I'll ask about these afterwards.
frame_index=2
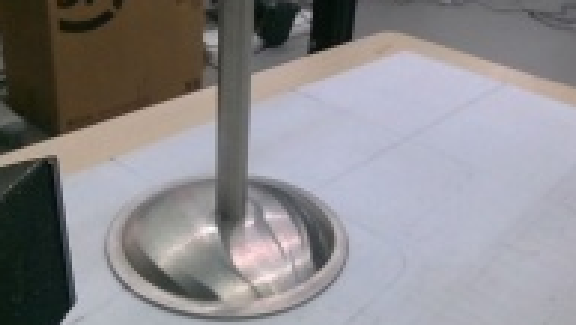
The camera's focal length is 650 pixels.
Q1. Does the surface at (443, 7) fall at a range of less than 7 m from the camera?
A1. Yes.

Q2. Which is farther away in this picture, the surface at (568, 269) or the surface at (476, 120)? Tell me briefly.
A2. The surface at (476, 120) is the farther one.

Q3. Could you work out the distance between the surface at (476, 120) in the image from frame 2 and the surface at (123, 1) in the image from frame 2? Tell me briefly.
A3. Best guess: 1.48 m.

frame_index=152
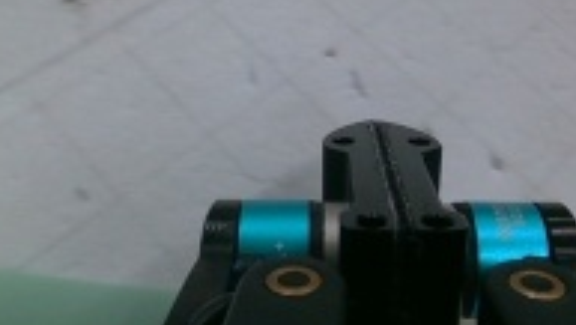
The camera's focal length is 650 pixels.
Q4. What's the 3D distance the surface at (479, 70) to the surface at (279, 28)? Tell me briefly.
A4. The distance is about 0.04 m.

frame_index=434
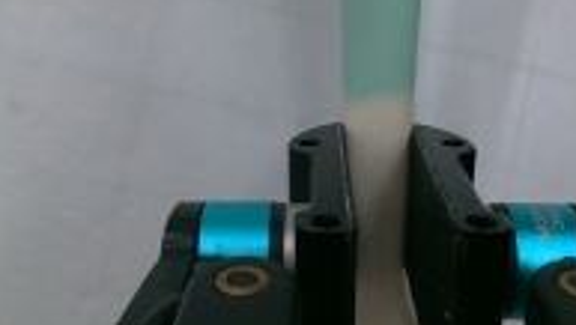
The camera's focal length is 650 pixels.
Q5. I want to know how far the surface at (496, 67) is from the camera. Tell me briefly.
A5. Depth: 0.13 m.

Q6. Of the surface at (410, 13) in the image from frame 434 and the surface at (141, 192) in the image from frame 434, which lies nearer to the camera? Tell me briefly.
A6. The surface at (410, 13) in the image from frame 434 is nearer the lens.

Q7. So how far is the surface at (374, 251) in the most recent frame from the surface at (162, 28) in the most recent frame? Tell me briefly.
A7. My estimate is 0.06 m.

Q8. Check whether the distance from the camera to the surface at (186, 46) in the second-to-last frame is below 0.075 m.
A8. No.

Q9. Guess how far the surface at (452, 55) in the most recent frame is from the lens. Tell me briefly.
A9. Depth: 0.13 m.

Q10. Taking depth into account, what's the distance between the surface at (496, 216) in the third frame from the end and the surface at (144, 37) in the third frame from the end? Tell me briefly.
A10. I'd say 1.68 m.

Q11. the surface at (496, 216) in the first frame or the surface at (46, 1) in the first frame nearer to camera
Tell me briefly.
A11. The closer one is the surface at (496, 216) in the first frame.

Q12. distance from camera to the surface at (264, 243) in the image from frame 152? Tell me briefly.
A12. 0.08 m.

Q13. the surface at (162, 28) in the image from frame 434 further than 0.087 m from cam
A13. Yes.

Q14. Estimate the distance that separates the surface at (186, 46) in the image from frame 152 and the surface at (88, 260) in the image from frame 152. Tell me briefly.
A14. ~0.05 m

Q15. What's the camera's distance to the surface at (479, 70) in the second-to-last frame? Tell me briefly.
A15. Estimated at 0.13 m.

